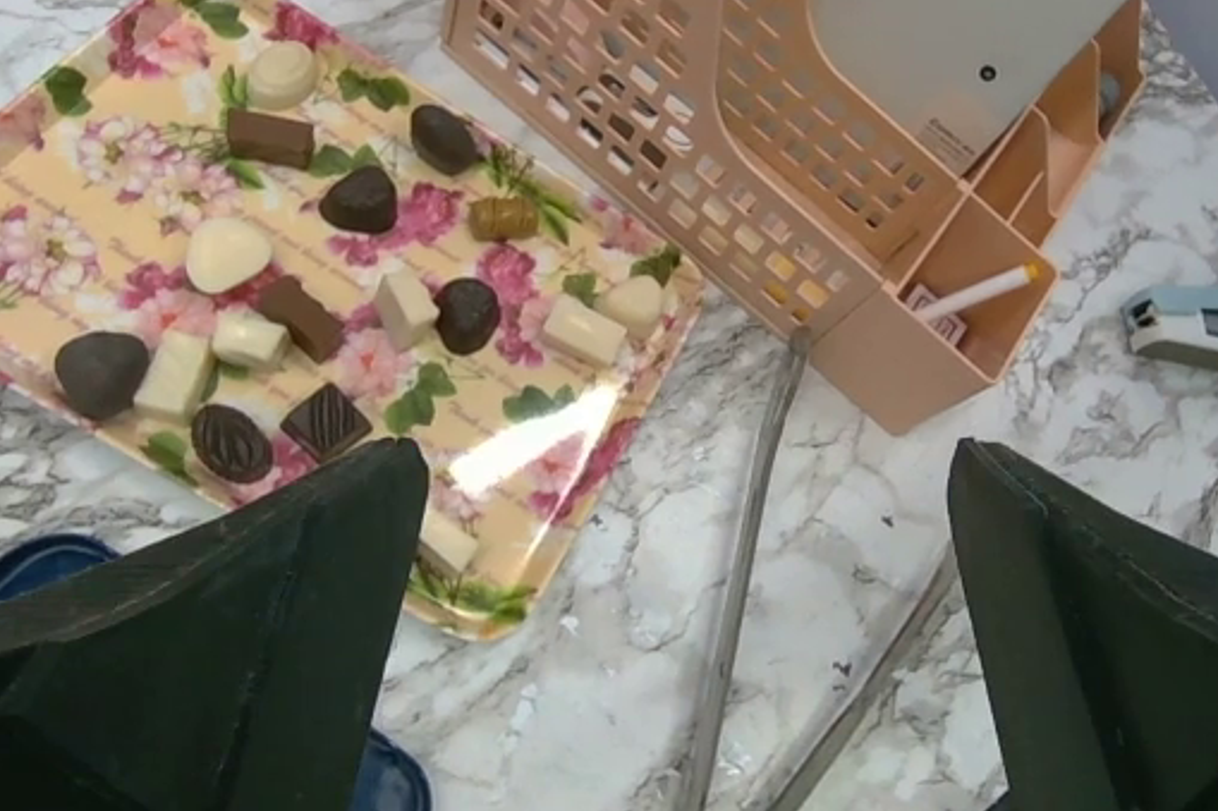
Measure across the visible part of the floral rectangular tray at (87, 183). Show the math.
Real size ≈ 29.7 cm
Edge pixels: (2, 110), (618, 455)
Size in the image = √((618 − 2)² + (455 − 110)²) = 706 px
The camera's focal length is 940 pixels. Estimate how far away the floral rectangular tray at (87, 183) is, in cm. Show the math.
Distance from the camera = focal length × real size ÷ size in the image = 940 × 29.7 ÷ 706 = 39.5 cm
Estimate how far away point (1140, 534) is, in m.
0.101
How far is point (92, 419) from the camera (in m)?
0.359
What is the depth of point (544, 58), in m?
0.449
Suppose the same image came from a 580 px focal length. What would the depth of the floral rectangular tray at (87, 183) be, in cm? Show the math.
Distance from the camera = focal length × real size ÷ size in the image = 580 × 29.7 ÷ 706 = 24.4 cm
